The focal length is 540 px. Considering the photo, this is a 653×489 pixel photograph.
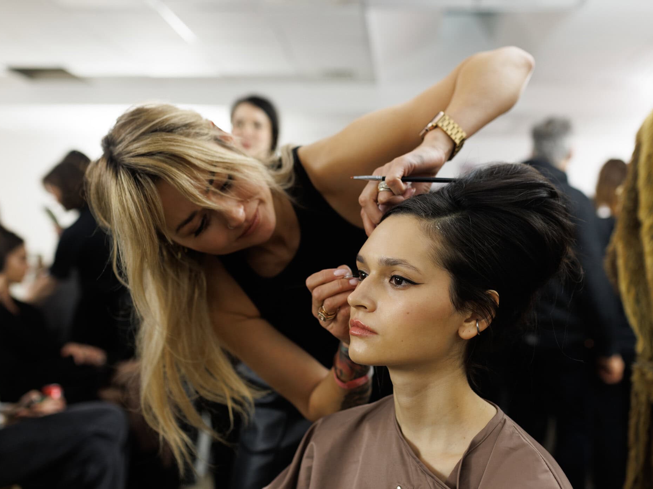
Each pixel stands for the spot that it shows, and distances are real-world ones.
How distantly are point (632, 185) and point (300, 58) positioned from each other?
449 centimetres

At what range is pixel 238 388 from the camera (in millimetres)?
1326

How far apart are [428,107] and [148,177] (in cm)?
57

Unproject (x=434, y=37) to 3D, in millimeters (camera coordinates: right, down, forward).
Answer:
(1056, -2024, 5205)

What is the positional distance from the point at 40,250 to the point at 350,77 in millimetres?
4763

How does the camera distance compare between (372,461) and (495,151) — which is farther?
(495,151)

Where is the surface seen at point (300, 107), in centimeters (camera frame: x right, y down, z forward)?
(-29, -155, 602)

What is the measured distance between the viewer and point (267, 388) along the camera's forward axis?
139 cm

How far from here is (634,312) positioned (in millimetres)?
1058

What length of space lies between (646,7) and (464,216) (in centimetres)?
406

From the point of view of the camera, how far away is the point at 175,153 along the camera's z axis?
1.01m

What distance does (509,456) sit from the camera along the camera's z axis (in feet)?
2.56

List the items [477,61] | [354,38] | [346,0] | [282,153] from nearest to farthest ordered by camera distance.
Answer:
[477,61] < [282,153] < [346,0] < [354,38]

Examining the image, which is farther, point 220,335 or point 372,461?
point 220,335

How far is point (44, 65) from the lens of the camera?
223 inches

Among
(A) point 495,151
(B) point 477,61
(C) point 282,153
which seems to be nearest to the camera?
(B) point 477,61

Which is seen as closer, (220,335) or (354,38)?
(220,335)

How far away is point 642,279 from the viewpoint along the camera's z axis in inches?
40.9

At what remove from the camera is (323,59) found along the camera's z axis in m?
5.13

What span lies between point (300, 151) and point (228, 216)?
309mm

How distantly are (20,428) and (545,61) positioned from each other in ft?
17.0

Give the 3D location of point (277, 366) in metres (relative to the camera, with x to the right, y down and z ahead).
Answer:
(-0.11, 0.27, 1.20)

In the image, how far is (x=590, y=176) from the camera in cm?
663
